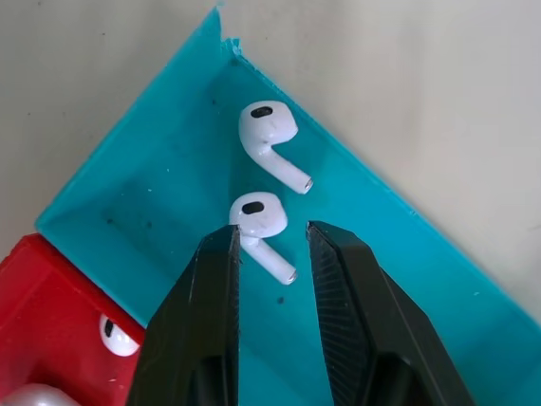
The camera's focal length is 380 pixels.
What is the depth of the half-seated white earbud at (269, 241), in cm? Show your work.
Physical size ≈ 3.2 cm
Endpoints: (246, 194), (289, 283)
Size in pixels = sqrt((289 - 246)^2 + (283 - 194)^2) = 99 px
Depth = focal length * physical size / size in pixels = 380 * 3.2 / 99 = 12.3 cm
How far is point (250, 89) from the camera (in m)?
0.125
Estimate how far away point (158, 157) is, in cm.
12.8
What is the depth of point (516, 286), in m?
0.132
